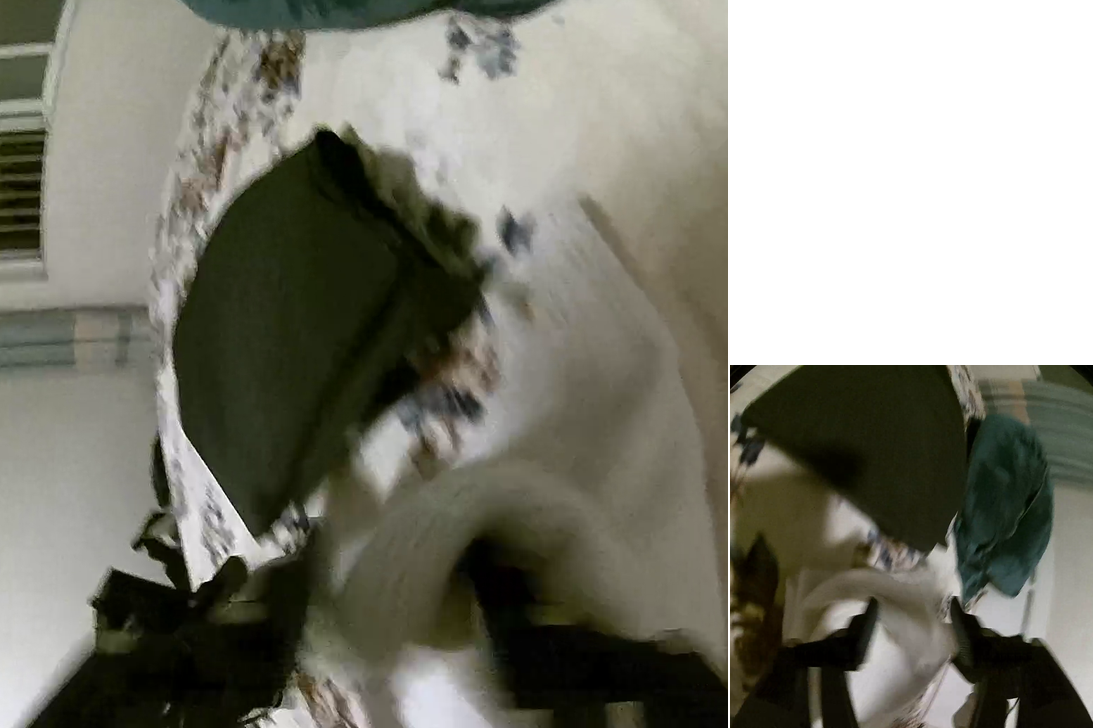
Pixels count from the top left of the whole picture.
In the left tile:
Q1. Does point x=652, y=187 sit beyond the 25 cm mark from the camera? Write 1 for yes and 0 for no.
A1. 0

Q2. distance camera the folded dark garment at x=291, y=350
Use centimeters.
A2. 33.3 cm

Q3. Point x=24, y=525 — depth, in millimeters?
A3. 1730 mm

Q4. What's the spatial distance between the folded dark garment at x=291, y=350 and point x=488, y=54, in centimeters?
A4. 26.2 cm

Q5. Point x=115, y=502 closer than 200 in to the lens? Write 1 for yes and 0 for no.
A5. 1

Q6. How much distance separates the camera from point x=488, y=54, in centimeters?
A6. 22.4 cm

